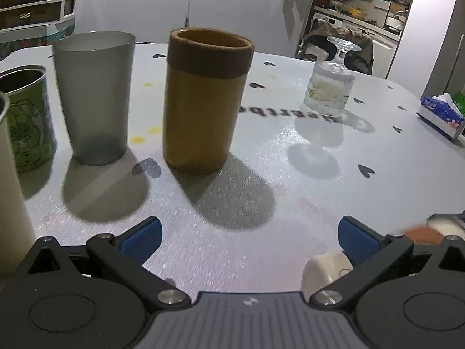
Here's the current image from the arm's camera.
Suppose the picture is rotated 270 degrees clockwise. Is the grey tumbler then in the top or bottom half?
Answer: bottom
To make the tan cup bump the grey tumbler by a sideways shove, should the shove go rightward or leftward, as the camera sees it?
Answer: leftward
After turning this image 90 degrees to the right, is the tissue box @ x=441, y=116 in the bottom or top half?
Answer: bottom
